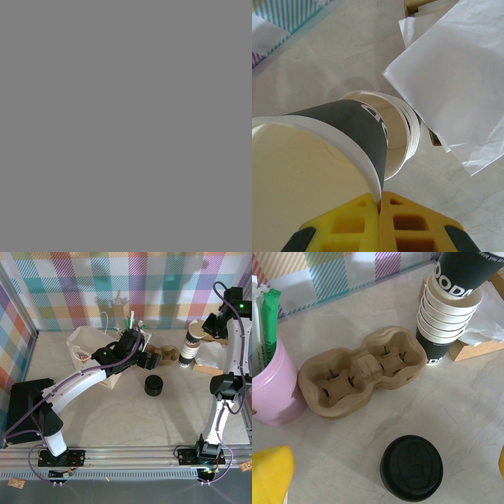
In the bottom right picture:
Operator: How far across, left or right, is the pulp carrier located at [361, 370] from the jaws?
A: left by 56 mm B: right by 56 mm
Robot: A
Operator: Measured only along the gripper's pointing direction, how far away from the fingertips is the pulp carrier located at [361, 370]?
A: 248 mm B: 55 mm C: 26 mm D: 117 mm
Robot: A
